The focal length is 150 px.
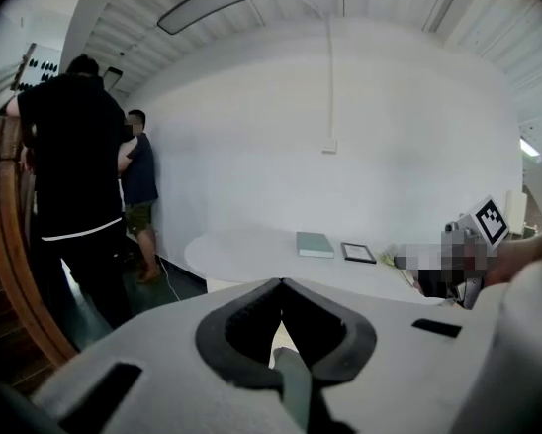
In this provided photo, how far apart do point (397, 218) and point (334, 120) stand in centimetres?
75.0

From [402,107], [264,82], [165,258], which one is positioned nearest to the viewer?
[402,107]

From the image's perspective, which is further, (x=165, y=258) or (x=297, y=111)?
(x=165, y=258)

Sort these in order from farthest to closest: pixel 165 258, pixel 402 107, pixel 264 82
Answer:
pixel 165 258, pixel 264 82, pixel 402 107

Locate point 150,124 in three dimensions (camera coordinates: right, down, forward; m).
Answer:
(-1.556, -1.145, 1.417)

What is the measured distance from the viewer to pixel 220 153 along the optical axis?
3.649ft

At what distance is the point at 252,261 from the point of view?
0.612 meters

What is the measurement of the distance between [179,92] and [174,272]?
2061 millimetres

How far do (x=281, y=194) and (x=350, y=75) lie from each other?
0.983 m

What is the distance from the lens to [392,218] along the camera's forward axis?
78.4 centimetres

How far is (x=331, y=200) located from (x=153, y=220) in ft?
6.463

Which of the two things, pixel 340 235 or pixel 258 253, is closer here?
pixel 258 253

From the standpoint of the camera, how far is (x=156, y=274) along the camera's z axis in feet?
4.770

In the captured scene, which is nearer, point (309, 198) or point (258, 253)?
point (258, 253)

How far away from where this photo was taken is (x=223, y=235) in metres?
0.857

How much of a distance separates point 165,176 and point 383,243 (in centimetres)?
204.2

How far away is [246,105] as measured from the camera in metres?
0.969

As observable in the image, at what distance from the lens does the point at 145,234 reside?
1335 millimetres

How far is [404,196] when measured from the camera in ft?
2.416

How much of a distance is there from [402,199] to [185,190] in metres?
1.743

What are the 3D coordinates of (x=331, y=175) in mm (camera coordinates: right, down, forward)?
(381, -256, 867)

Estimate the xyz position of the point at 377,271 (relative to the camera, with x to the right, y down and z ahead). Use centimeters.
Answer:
(45.7, 24.3, 54.8)

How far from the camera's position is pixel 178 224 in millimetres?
1422
